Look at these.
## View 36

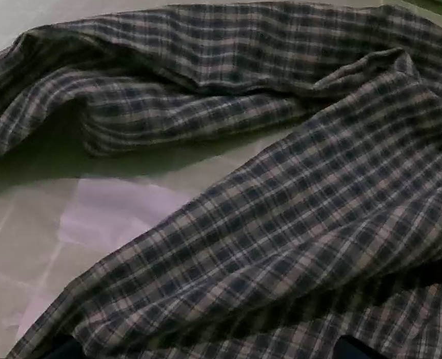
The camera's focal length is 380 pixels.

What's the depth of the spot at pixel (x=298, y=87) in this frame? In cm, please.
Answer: It's 20.6 cm away.
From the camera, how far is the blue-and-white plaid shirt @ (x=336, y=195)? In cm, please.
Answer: Close to 17.2 cm.
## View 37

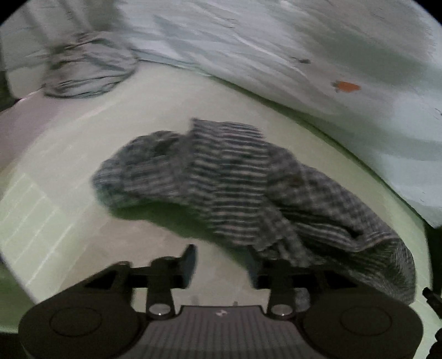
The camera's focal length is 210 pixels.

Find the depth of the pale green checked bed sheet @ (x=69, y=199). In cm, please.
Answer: It's roughly 22.5 cm from the lens.
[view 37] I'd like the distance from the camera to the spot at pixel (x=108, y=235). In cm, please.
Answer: It's about 22.0 cm away.
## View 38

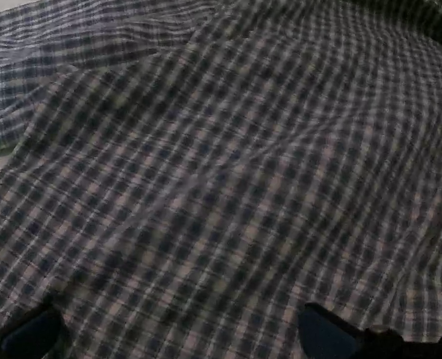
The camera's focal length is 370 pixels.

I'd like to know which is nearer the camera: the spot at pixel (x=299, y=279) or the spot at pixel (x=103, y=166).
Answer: The closer one is the spot at pixel (x=299, y=279).
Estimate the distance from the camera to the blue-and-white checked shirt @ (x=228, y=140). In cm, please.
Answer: That's 18.2 cm.
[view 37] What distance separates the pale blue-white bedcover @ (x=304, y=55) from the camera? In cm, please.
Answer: It's 38.0 cm away.
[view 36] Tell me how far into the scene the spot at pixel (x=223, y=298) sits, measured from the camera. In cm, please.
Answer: Estimated at 13.2 cm.
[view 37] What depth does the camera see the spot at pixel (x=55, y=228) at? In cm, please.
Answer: Looks like 19.7 cm.
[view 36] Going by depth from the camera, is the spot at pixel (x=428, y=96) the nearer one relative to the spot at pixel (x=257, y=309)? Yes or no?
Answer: No
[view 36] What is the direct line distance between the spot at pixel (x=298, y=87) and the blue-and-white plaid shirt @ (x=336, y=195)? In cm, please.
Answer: They're about 6.9 cm apart.
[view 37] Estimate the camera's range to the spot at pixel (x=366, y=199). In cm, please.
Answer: 41.6 cm or so.
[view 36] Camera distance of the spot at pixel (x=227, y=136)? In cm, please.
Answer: Estimated at 20.0 cm.
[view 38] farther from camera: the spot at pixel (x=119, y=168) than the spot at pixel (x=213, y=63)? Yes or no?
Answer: No
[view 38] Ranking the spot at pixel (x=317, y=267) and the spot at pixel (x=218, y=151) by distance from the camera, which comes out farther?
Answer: I think the spot at pixel (x=218, y=151).
